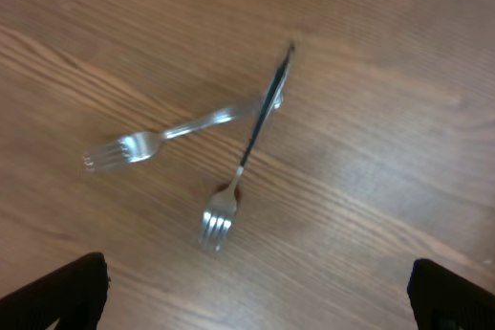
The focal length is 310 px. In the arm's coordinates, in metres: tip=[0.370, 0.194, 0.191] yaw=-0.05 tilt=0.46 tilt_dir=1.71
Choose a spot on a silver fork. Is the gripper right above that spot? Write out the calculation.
Silver fork: at (178, 130)
Where the gripper would land: (278, 194)
Offset right in the picture ≈ -0.097 m
Offset up in the picture ≈ 0.059 m
Picture right, in the arm's axes = (cos(yaw), sin(yaw)) = (cos(-0.05), sin(-0.05)) = (0.999, -0.050)
Picture up, in the arm's axes = (-sin(yaw), cos(yaw)) = (0.050, 0.999)
Move = offset right * picture right + offset up * picture up = -0.097 * (0.999, -0.050) + 0.059 * (0.050, 0.999) = (-0.094, 0.064) m
Target = tip + move = (0.370, 0.194) + (-0.094, 0.064) = (0.276, 0.258) m
Length of the move = sqrt((-0.094)^2 + 0.064^2) = 0.114 m
Lined up (within 0.02 m)? 0.114 >= 0.02, so no
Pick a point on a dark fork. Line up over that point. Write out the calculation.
Dark fork: at (244, 158)
Where the gripper would land: (278, 194)
Offset right in the picture ≈ -0.033 m
Offset up in the picture ≈ 0.033 m
Picture right, in the arm's axes = (cos(yaw), sin(yaw)) = (cos(-0.05), sin(-0.05)) = (0.999, -0.050)
Picture up, in the arm's axes = (-sin(yaw), cos(yaw)) = (0.050, 0.999)
Move = offset right * picture right + offset up * picture up = -0.033 * (0.999, -0.050) + 0.033 * (0.050, 0.999) = (-0.031, 0.035) m
Target = tip + move = (0.370, 0.194) + (-0.031, 0.035) = (0.339, 0.229) m
Length of the move = sqrt((-0.031)^2 + 0.035^2) = 0.047 m
Lined up before moving (within 0.02 m)? 0.047 >= 0.02, so no
